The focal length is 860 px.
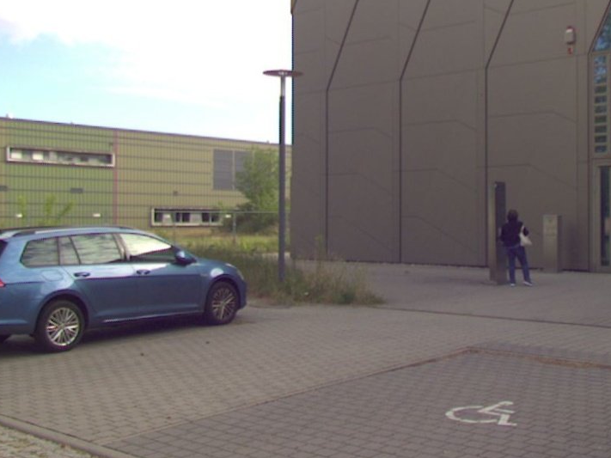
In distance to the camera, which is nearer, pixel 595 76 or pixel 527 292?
pixel 527 292

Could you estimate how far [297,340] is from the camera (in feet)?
35.3

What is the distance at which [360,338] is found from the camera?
10781 millimetres

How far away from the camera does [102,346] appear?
1117 centimetres

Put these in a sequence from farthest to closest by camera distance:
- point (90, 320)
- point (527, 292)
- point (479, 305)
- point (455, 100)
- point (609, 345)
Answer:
point (455, 100)
point (527, 292)
point (479, 305)
point (90, 320)
point (609, 345)

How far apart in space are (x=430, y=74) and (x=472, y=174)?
9.59ft

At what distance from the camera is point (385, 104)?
76.9ft

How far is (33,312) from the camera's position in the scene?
1020cm

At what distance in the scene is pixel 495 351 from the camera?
31.7 ft

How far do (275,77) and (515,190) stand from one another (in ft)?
23.7

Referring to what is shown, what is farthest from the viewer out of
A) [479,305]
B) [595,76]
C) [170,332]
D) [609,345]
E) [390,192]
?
[390,192]

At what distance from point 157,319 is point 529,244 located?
26.7ft

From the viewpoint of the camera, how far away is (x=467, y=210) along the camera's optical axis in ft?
70.7

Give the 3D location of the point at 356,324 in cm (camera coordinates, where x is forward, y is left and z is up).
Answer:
(1224, -74, -131)

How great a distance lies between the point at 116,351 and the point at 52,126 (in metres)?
72.7

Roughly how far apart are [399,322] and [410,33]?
1237cm

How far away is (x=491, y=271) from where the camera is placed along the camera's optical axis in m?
17.0

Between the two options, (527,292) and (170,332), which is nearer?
(170,332)

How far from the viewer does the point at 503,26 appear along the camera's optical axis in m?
20.8

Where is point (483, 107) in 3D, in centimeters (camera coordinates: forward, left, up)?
(2115, -447, 295)

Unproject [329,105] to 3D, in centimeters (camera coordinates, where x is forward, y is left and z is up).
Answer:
(2497, -73, 351)

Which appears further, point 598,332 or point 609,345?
point 598,332

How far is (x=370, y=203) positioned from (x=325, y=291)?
355 inches
